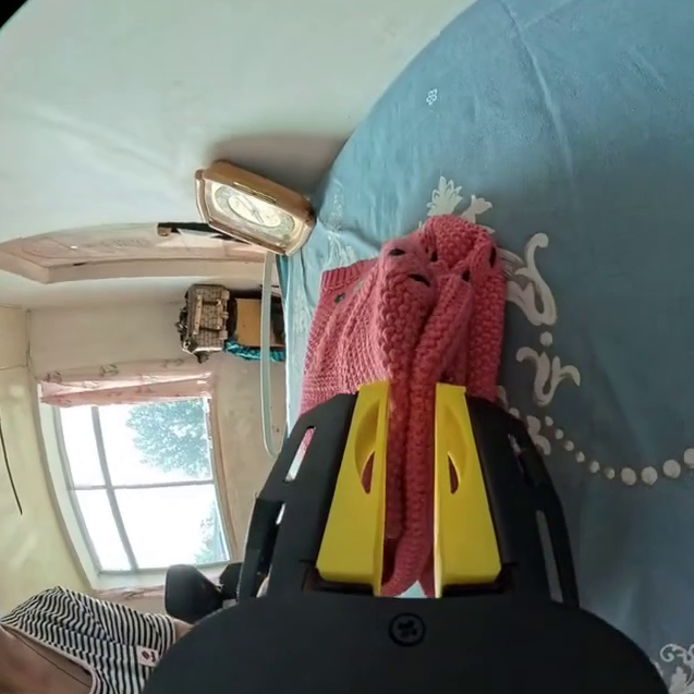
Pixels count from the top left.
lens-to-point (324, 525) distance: 6.5 cm
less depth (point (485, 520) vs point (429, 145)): Point (485, 520)
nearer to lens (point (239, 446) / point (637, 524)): Point (637, 524)
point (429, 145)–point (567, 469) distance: 33.8 cm
